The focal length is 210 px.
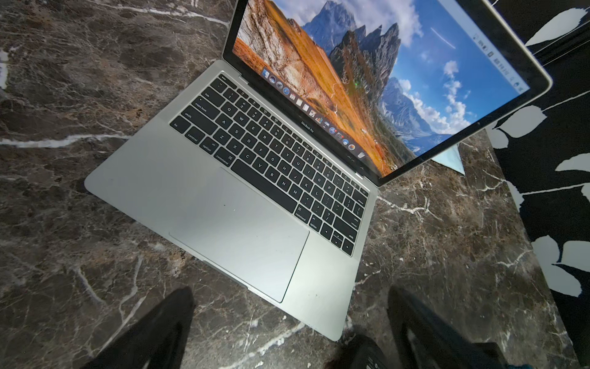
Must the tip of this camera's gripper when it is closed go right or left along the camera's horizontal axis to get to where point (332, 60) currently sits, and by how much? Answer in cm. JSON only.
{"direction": "right", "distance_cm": 5.0}

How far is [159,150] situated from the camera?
0.736 feet

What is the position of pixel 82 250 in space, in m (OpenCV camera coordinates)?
(-0.177, 0.057, 0.176)

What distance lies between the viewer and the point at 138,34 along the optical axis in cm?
25.5

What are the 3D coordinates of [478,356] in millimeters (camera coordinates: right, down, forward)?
(53, 46, 58)

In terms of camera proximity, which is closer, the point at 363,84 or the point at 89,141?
the point at 89,141

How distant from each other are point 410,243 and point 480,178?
1.136ft

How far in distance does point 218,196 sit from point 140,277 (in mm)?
98

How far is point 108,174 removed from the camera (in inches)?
7.77

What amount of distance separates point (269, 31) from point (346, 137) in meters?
0.161

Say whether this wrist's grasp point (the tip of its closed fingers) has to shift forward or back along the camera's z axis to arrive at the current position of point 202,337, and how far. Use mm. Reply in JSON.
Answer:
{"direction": "forward", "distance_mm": 98}

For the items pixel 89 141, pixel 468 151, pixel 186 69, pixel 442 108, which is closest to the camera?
pixel 89 141

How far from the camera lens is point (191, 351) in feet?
0.613

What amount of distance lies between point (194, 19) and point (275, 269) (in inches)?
13.42

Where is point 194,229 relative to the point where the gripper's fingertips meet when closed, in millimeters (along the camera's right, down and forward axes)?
(-100, -1, 122)

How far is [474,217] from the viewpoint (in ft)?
1.486

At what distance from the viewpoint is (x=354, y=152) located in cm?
31.3

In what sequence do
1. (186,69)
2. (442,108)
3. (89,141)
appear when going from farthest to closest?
(186,69)
(442,108)
(89,141)

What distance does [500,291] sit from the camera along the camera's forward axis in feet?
1.357

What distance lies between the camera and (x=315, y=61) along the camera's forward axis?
0.248m

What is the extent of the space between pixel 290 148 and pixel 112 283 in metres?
0.232

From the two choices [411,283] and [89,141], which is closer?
[89,141]

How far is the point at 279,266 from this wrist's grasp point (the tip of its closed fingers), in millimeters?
155

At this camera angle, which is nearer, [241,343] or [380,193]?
[241,343]

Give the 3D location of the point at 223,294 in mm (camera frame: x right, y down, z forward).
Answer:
(-68, 110, 211)

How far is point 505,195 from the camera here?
1.808ft

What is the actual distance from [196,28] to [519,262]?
2.591 feet
